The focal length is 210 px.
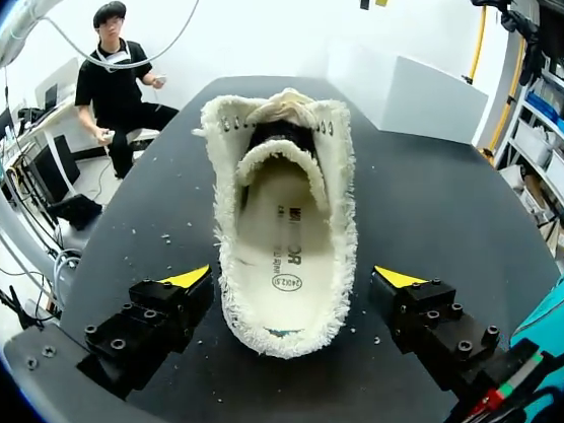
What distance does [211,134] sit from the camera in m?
0.106

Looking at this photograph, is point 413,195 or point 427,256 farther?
point 413,195

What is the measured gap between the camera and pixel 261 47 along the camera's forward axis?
1131mm

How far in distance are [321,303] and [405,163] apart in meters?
0.245

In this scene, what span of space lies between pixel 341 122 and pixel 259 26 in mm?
1483

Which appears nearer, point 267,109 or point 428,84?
point 267,109

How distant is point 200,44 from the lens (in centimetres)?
107.4

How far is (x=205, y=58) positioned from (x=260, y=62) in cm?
40.4

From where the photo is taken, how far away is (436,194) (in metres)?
0.218

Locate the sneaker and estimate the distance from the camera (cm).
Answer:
(284, 261), 13.0 cm

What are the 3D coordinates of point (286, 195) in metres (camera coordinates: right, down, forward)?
(0.003, -0.012, 0.153)

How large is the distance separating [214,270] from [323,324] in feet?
0.301

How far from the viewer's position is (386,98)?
28.8 centimetres

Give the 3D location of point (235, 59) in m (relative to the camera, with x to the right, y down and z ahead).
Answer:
(-0.340, -1.044, 1.191)

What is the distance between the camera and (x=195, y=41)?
105.1 cm

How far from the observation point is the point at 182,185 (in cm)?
21.3

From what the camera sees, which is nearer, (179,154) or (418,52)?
(179,154)

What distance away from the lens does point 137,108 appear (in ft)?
3.171
